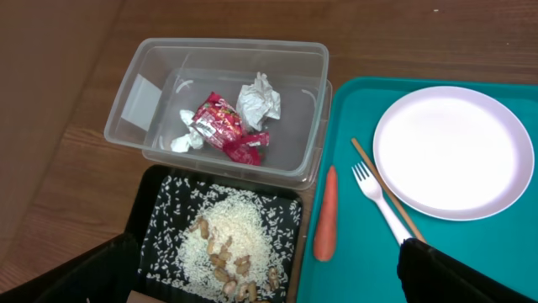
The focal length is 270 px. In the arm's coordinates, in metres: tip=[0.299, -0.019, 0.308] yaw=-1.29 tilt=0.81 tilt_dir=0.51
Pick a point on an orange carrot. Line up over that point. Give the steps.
Orange carrot: at (325, 231)
Going straight down, the gripper lands at: (318, 246)
Gap right in the image ≈ 0.011 m
Gap up in the image ≈ 0.020 m
Image right, in the arm's axes = (cos(yaw), sin(yaw)) = (cos(-1.29), sin(-1.29)) = (0.277, -0.961)
Image up, in the arm's axes = (-sin(yaw), cos(yaw)) = (0.961, 0.277)
Move = gap right · image right + gap up · image up = 0.011 · (0.277, -0.961) + 0.020 · (0.961, 0.277) = (0.022, -0.005) m
New position = tip + move = (0.299, -0.019) + (0.022, -0.005) = (0.321, -0.024) m
Length of the move = √(0.022² + (-0.005)²) = 0.023 m
Already lined up (within 0.02 m)? 0.023 ≥ 0.02, so no
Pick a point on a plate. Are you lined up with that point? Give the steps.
Plate: at (455, 152)
Going straight down, the gripper lands at: (318, 246)
Gap right in the image ≈ 0.192 m
Gap up in the image ≈ 0.123 m
Image right, in the arm's axes = (cos(yaw), sin(yaw)) = (cos(-1.29), sin(-1.29)) = (0.277, -0.961)
Image up, in the arm's axes = (-sin(yaw), cos(yaw)) = (0.961, 0.277)
Move = gap right · image right + gap up · image up = 0.192 · (0.277, -0.961) + 0.123 · (0.961, 0.277) = (0.171, -0.150) m
New position = tip + move = (0.299, -0.019) + (0.171, -0.150) = (0.470, -0.169) m
Length of the move = √(0.171² + (-0.150)²) = 0.227 m
Lined up (within 0.02 m)? 0.227 ≥ 0.02, so no
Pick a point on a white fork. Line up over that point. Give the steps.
White fork: at (368, 184)
Going straight down, the gripper lands at: (318, 246)
Gap right in the image ≈ 0.074 m
Gap up in the image ≈ 0.083 m
Image right, in the arm's axes = (cos(yaw), sin(yaw)) = (cos(-1.29), sin(-1.29)) = (0.277, -0.961)
Image up, in the arm's axes = (-sin(yaw), cos(yaw)) = (0.961, 0.277)
Move = gap right · image right + gap up · image up = 0.074 · (0.277, -0.961) + 0.083 · (0.961, 0.277) = (0.100, -0.048) m
New position = tip + move = (0.299, -0.019) + (0.100, -0.048) = (0.399, -0.067) m
Length of the move = √(0.100² + (-0.048)²) = 0.111 m
Already lined up (within 0.02 m)? 0.111 ≥ 0.02, so no
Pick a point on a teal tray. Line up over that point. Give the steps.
Teal tray: at (492, 243)
Going straight down, the gripper lands at: (318, 246)
Gap right in the image ≈ 0.212 m
Gap up in the image ≈ 0.005 m
Image right, in the arm's axes = (cos(yaw), sin(yaw)) = (cos(-1.29), sin(-1.29)) = (0.277, -0.961)
Image up, in the arm's axes = (-sin(yaw), cos(yaw)) = (0.961, 0.277)
Move = gap right · image right + gap up · image up = 0.212 · (0.277, -0.961) + 0.005 · (0.961, 0.277) = (0.064, -0.202) m
New position = tip + move = (0.299, -0.019) + (0.064, -0.202) = (0.363, -0.221) m
Length of the move = √(0.064² + (-0.202)²) = 0.212 m
Already lined up (within 0.02 m)? 0.212 ≥ 0.02, so no
